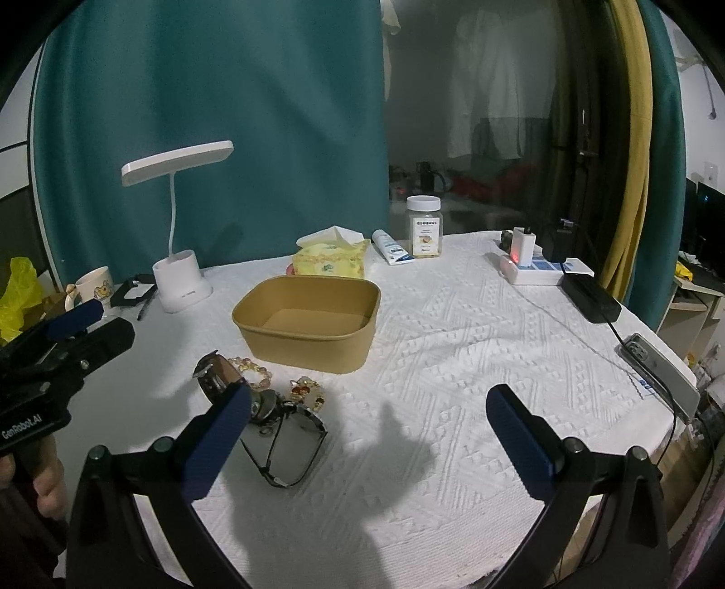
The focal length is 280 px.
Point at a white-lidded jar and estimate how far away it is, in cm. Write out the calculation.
Position in the image: (424, 209)
Opposite edges: (408, 226), (442, 225)
Apparent size = √((442 − 408)² + (226 − 225)²) = 34 px
Physical size ≈ 6.4 cm
Distance from the camera = focal length × physical size / apparent size = 280 × 6.4 / 34 = 52.7 cm
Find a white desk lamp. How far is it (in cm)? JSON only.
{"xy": [182, 285], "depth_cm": 43.0}
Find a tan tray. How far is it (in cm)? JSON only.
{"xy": [306, 321], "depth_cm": 36.4}
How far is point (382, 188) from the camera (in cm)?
51.1
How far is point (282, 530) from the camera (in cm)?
14.7
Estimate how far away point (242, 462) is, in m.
0.197
